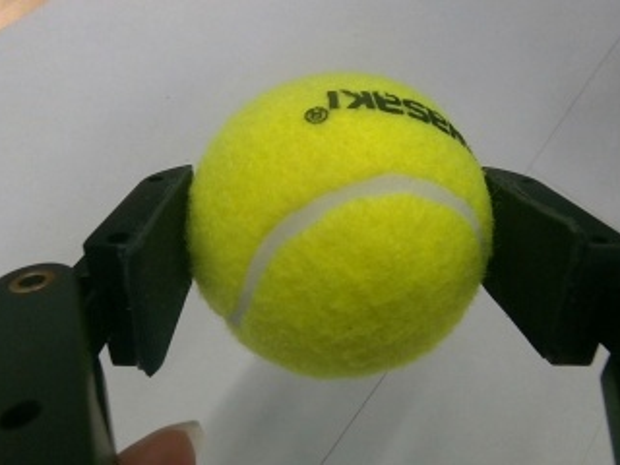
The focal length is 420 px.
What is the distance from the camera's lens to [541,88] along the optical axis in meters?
0.273

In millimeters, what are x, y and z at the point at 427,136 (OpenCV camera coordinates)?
(19, -15, 68)

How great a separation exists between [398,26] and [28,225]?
0.254m

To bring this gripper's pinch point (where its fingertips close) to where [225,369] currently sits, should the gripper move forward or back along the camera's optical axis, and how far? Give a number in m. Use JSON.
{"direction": "forward", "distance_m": 0.083}

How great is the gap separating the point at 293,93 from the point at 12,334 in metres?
0.057

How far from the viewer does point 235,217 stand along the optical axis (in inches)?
2.63

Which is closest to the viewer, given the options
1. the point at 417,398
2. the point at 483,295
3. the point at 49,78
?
the point at 417,398

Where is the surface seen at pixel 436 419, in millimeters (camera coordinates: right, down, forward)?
(58, 85, 190)

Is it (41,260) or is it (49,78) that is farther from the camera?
(49,78)

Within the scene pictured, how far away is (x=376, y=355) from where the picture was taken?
7.4cm

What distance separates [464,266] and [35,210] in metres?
0.218

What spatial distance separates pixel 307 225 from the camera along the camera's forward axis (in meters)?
0.061

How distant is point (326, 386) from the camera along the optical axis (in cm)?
19.1

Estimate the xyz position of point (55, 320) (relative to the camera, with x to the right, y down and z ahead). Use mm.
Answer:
(-39, 13, 63)

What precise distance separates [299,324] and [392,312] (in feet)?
0.050

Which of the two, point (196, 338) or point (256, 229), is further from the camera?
point (196, 338)

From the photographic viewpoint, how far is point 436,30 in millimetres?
285

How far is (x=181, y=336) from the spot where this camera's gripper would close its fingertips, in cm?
12.0

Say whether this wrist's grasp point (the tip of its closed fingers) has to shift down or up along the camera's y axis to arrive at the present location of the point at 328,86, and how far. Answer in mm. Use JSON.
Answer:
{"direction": "up", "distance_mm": 20}

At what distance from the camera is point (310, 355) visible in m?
0.073

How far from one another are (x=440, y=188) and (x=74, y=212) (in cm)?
20.4

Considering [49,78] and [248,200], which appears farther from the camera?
[49,78]

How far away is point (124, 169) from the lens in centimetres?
22.5

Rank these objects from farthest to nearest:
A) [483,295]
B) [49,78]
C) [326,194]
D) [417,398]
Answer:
[49,78]
[483,295]
[417,398]
[326,194]

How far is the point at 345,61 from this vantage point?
0.267m

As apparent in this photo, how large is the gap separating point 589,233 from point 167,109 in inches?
8.89

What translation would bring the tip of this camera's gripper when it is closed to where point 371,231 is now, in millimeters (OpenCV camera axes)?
(5, 4, -46)
